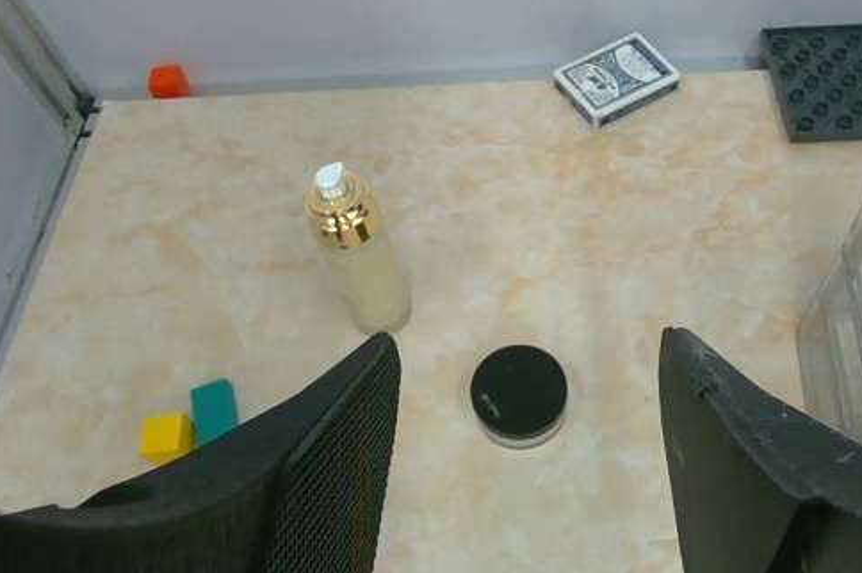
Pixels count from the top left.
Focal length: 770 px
> Someone told to hand over the right one of the black round compact and the white bottle at (346,216), as seen in this photo, gives the black round compact. Was that wrong?
[A] no
[B] yes
A
> If this photo were printed on thin paper and viewed through the back against a light, would the white bottle at (346,216) appear to the left or right of the black round compact?
[A] right
[B] left
A
> Which of the white bottle at (346,216) or the black round compact would a wiper moving downward from the image's top border reach sooner?
[A] the black round compact
[B] the white bottle
B
> If this photo were turned upside down, which would then appear higher in it: the white bottle at (346,216) or the black round compact?
[A] the black round compact
[B] the white bottle
A
